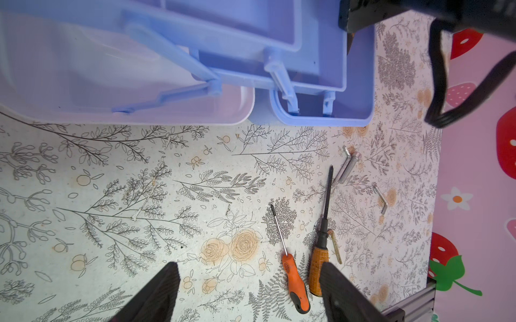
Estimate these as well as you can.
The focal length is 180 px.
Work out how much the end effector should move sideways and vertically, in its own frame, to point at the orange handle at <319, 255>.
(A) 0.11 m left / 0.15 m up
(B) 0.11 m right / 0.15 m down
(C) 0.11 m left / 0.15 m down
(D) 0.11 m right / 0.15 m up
B
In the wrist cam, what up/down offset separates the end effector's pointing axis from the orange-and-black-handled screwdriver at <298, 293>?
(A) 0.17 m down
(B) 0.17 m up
A
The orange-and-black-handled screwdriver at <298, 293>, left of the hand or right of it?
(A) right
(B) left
A
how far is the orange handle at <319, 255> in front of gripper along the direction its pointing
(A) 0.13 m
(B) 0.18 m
A
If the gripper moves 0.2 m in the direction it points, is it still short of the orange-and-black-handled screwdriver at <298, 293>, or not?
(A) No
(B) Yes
A
